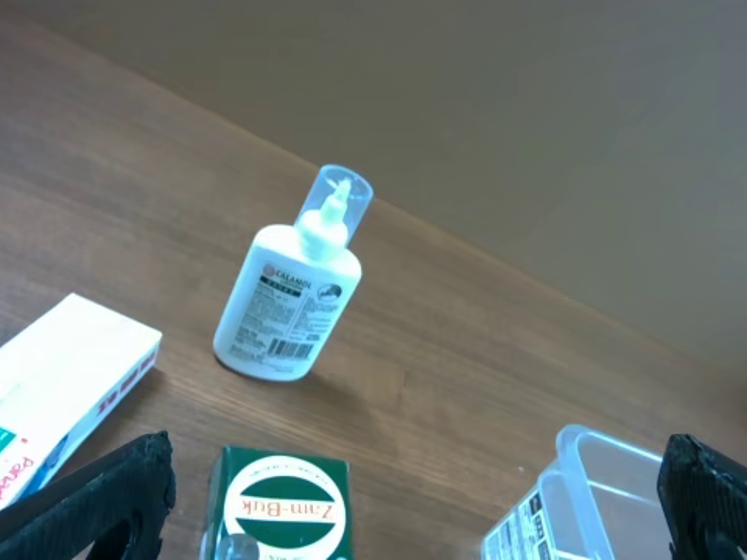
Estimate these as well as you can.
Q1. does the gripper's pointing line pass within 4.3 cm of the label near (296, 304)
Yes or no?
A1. No.

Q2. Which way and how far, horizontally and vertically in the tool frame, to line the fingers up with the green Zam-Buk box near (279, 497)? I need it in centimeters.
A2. In the gripper's own frame, pointing the fingers straight at the green Zam-Buk box near (279, 497) calls for a shift of 6.5 cm to the left and 12.0 cm down.

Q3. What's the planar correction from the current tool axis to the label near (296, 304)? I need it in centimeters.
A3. To line the gripper up with the label near (296, 304) in its own frame, it should move 6.9 cm to the left and 6.3 cm down.

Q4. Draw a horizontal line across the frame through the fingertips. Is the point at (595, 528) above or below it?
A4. The point at (595, 528) appears below the fingertips in the frame.

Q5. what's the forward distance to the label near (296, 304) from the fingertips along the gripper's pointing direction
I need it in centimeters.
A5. Around 17.6 cm forward.

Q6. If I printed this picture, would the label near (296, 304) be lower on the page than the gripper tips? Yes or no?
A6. No.

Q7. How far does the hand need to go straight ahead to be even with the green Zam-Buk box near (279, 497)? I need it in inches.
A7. 3.7 in ahead.

